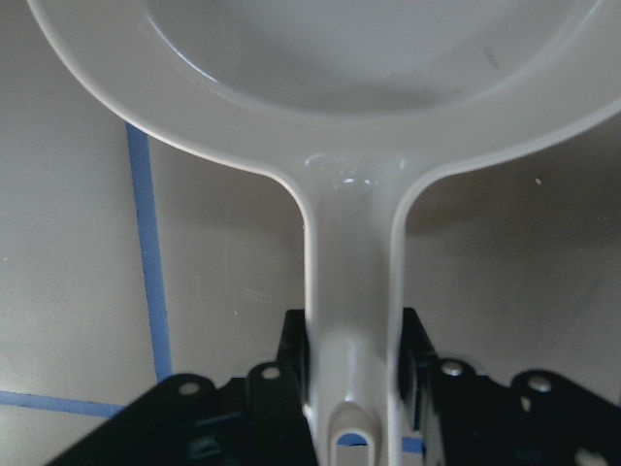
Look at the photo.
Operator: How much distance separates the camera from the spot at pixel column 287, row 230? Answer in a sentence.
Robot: From where the picture was taken, the spot at pixel column 287, row 230 is about 21.4 centimetres away.
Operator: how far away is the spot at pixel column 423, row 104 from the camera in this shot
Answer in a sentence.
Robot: Measured from the camera, the spot at pixel column 423, row 104 is 18.3 centimetres away.
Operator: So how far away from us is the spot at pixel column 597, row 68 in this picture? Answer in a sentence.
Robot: The camera is separated from the spot at pixel column 597, row 68 by 15.4 centimetres.
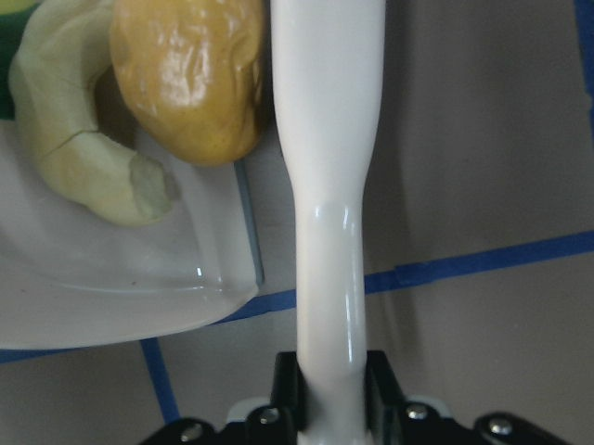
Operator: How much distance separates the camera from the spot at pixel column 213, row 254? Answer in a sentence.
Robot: From where the picture was taken, the spot at pixel column 213, row 254 is about 22.1 centimetres away.
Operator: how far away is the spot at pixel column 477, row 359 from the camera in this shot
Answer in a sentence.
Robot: Measured from the camera, the spot at pixel column 477, row 359 is 21.6 centimetres away.
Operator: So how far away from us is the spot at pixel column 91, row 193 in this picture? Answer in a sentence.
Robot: The camera is separated from the spot at pixel column 91, row 193 by 19.8 centimetres.
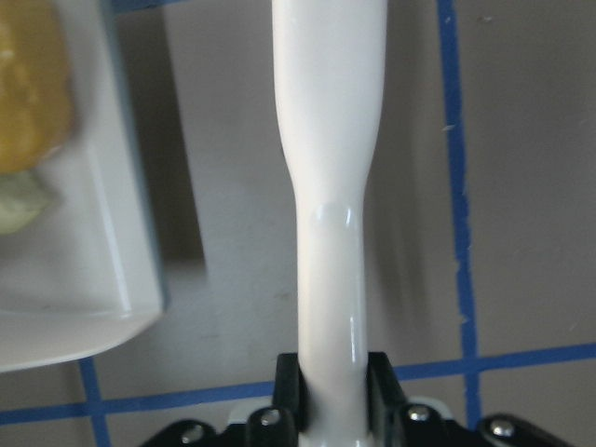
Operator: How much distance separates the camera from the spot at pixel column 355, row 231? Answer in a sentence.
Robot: From where the picture was taken, the spot at pixel column 355, row 231 is about 15.1 centimetres away.
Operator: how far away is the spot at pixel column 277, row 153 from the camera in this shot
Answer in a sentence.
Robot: Measured from the camera, the spot at pixel column 277, row 153 is 24.8 centimetres away.
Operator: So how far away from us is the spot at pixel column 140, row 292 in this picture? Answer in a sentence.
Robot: The camera is separated from the spot at pixel column 140, row 292 by 26.0 centimetres.
